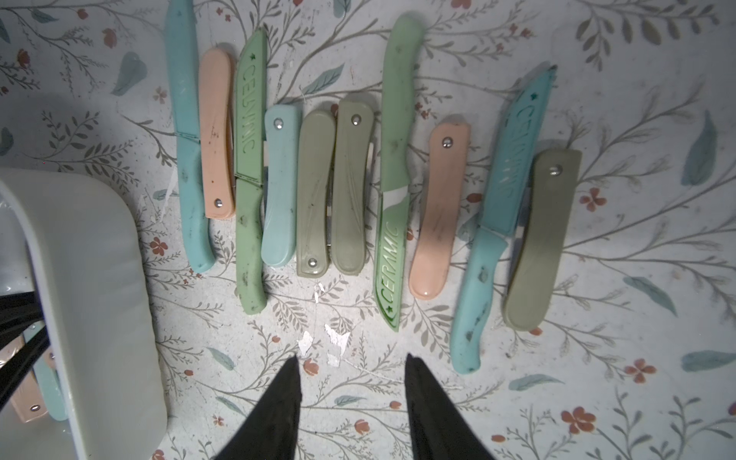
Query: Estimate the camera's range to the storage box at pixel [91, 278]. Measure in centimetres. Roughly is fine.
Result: 16cm
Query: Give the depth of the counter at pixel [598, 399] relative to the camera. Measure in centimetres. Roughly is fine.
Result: 16cm
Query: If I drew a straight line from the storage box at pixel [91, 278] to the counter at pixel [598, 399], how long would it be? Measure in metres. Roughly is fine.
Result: 0.33m
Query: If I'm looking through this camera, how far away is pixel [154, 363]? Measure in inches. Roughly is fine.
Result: 8in
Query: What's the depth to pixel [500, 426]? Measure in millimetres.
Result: 177mm
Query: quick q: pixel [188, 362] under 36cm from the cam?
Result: yes
